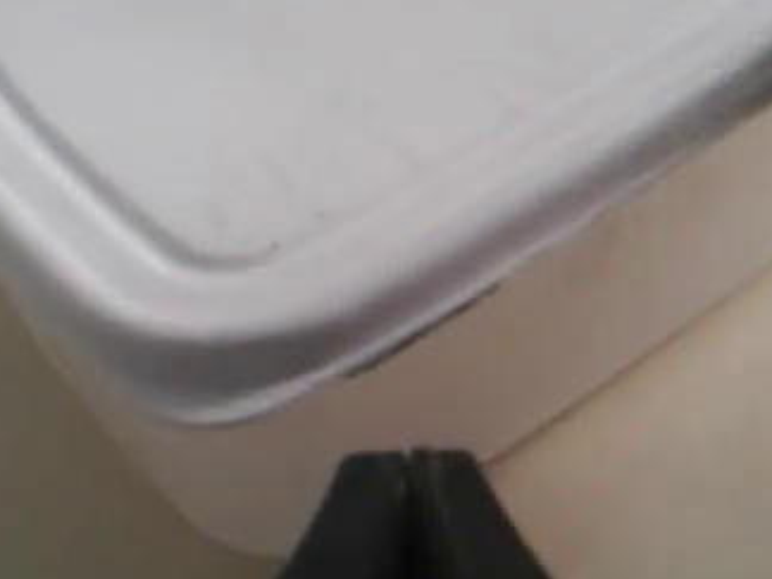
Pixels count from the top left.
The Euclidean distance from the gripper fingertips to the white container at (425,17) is 3 inches.
